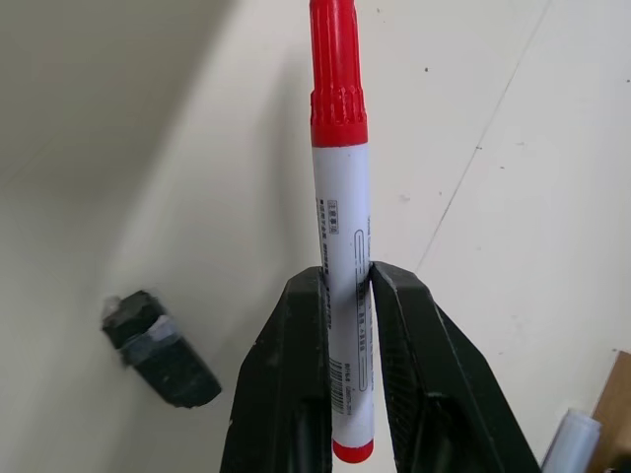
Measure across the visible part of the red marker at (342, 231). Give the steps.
Real size ≈ 1.2 cm
Opposite edges: (318, 232), (369, 230)
Apparent size = √((369 − 318)² + (232 − 230)²) = 51 px
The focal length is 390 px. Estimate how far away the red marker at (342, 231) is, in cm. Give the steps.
Distance = focal length × real size ÷ apparent size = 390 × 1.2 ÷ 51 = 9.2 cm
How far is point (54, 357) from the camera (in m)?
0.101
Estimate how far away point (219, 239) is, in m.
0.114
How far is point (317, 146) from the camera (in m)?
0.085
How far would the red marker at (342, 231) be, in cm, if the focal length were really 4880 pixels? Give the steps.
Distance = focal length × real size ÷ apparent size = 4880 × 1.2 ÷ 51 = 114.8 cm
